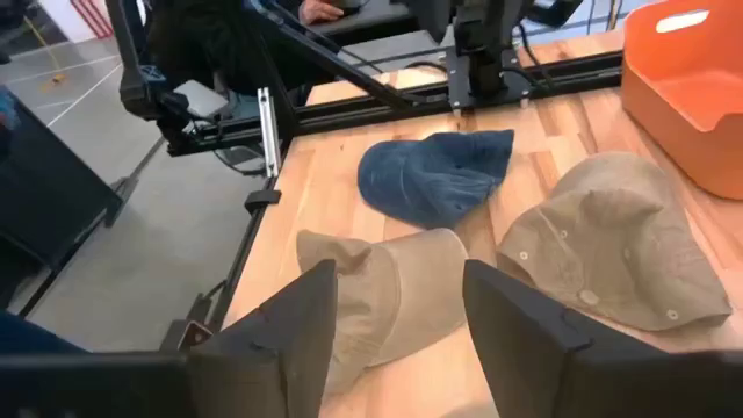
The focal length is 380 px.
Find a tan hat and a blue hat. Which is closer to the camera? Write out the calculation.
Tan hat: pixel (601, 245), depth: about 34.5 cm
Blue hat: pixel (430, 178), depth: about 46.6 cm
Compare the depths: 34.5 < 46.6
Closer to the camera: tan hat
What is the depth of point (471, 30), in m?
0.537
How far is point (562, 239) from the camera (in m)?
0.357
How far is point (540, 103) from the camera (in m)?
0.596
